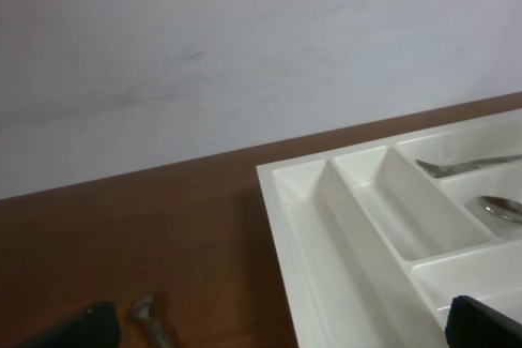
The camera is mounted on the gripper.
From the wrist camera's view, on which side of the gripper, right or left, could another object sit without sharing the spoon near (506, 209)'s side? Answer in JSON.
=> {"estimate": "left"}
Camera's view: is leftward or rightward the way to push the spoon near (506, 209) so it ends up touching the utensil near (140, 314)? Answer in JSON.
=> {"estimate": "leftward"}
